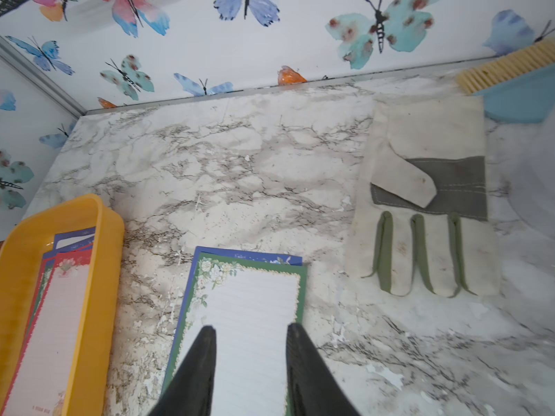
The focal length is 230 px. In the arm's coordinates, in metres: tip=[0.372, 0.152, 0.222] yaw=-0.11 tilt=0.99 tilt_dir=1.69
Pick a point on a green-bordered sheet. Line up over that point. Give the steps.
Green-bordered sheet: pixel (246, 296)
Where the gripper would land: (306, 340)
Error right in the picture ≈ -0.074 m
Error up in the picture ≈ 0.048 m
Picture right, in the arm's axes = (cos(yaw), sin(yaw)) = (cos(-0.11), sin(-0.11)) = (0.994, -0.110)
Picture up, in the arm's axes = (-sin(yaw), cos(yaw)) = (0.110, 0.994)
Move = error right × picture right + error up × picture up = -0.074 × (0.994, -0.110) + 0.048 × (0.110, 0.994) = (-0.068, 0.056) m
Goal = tip + move = (0.372, 0.152) + (-0.068, 0.056) = (0.304, 0.208) m
Distance to move = √((-0.068)² + 0.056²) = 0.088 m
Lined up before the move (within 0.02 m)? 0.088 ≥ 0.02, so no
